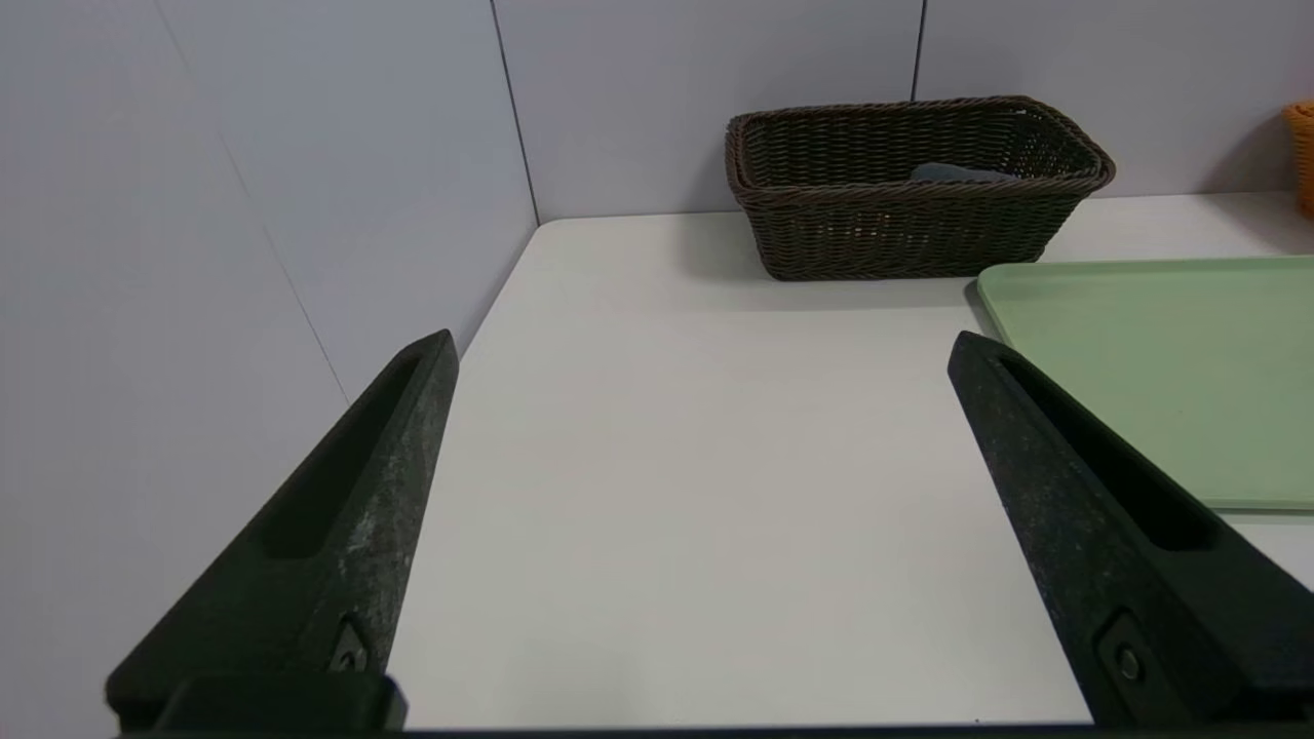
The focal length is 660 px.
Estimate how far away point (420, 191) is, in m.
0.507
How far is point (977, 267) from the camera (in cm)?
56.7
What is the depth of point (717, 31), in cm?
62.9
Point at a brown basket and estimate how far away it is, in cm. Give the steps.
Pixel: (850, 224)
Edges: (736, 199), (1111, 179)
Span in pixels = √((1111 - 736)² + (199 - 179)²) = 376 px
Actual span ≈ 27.9 cm
Depth = focal length × actual span / span in pixels = 660 × 27.9 / 376 = 49.0 cm
